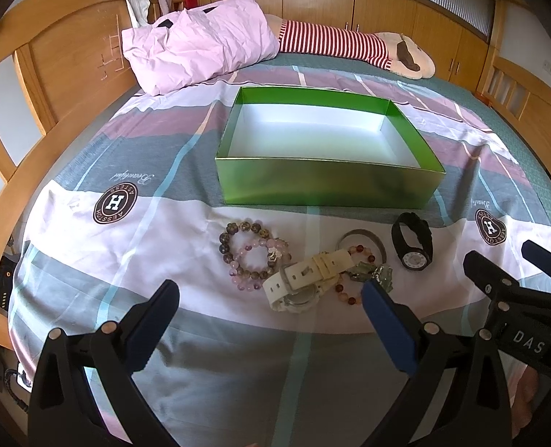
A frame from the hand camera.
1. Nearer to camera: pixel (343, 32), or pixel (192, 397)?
Closer: pixel (192, 397)
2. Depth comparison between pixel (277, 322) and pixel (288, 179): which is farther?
Pixel (288, 179), by depth.
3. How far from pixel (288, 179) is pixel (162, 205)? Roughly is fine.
17 centimeters or so.
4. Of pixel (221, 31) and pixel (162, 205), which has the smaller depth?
Pixel (162, 205) is closest.
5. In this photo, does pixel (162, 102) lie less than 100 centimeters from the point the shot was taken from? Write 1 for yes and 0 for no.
1
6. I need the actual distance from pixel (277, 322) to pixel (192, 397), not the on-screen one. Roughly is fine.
It comes to 11 centimeters.
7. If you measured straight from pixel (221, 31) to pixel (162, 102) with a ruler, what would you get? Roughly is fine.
That's roughly 33 centimeters.
